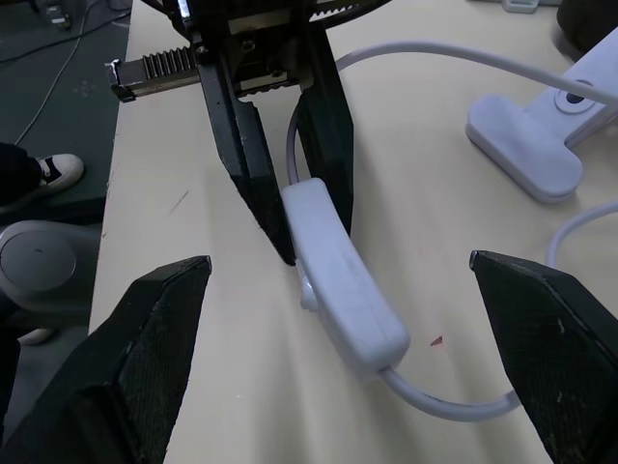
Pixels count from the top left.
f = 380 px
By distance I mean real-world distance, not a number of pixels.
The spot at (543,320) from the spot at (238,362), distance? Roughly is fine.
~0.13 meters.
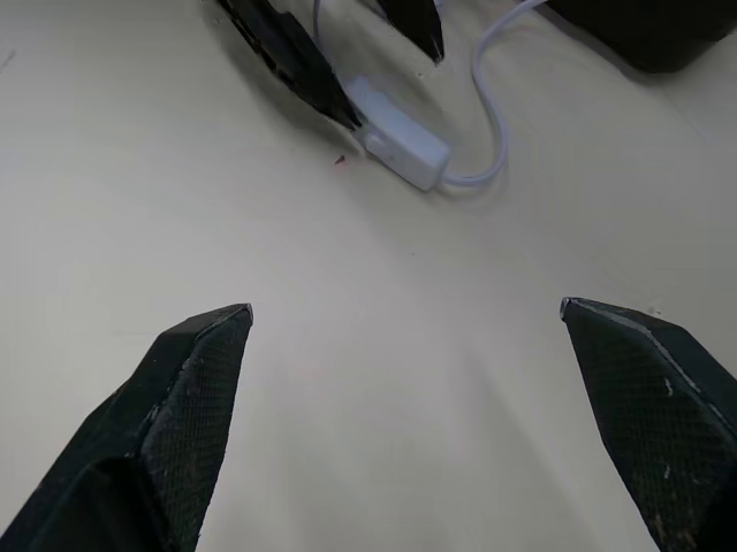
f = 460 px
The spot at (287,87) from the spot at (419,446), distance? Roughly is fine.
~0.18 meters.
